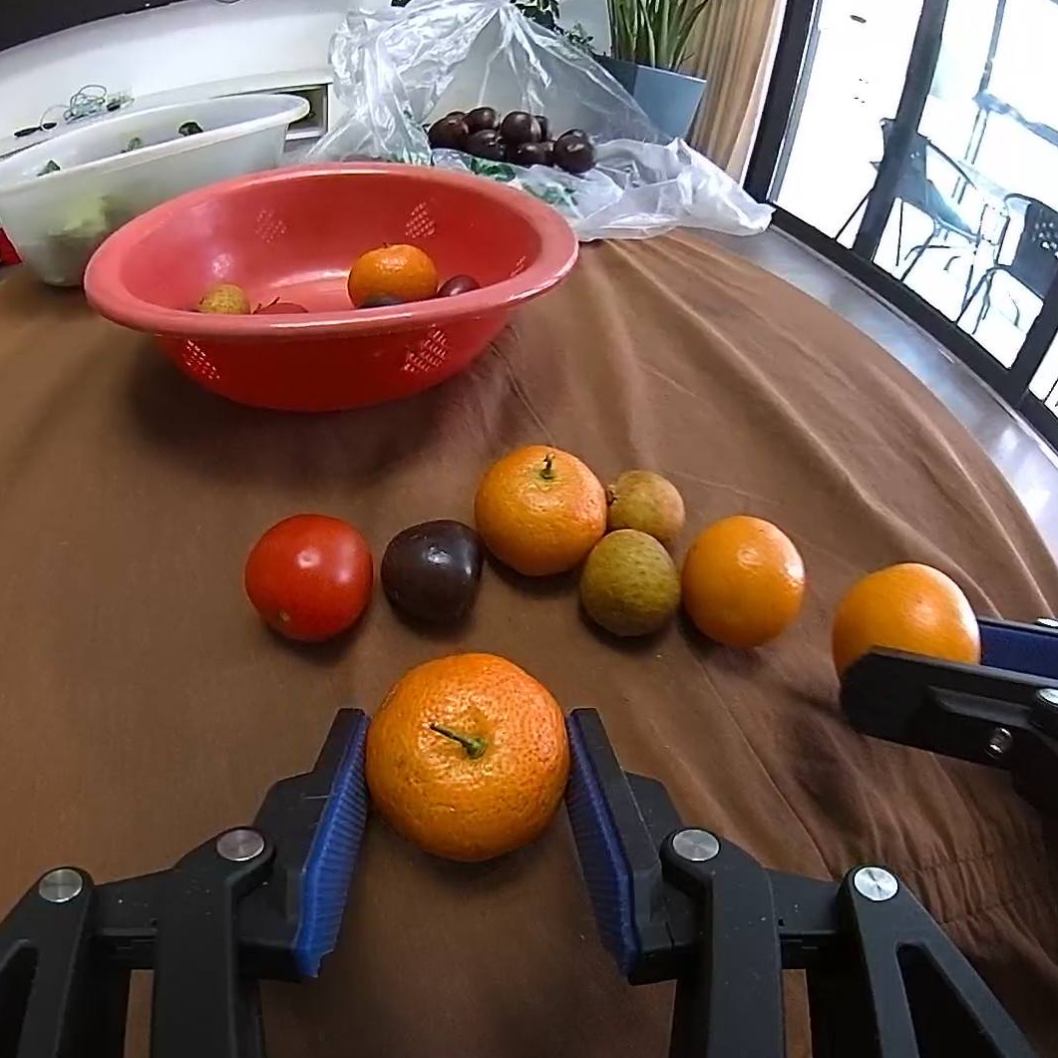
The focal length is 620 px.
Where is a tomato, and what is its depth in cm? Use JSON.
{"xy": [310, 568], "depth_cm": 14.6}
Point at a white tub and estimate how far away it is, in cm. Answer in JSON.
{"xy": [61, 195], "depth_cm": 22.7}
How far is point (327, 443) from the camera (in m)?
0.212
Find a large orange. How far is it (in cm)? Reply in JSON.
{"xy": [465, 767], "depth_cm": 10.0}
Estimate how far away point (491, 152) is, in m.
0.350
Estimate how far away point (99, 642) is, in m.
0.153
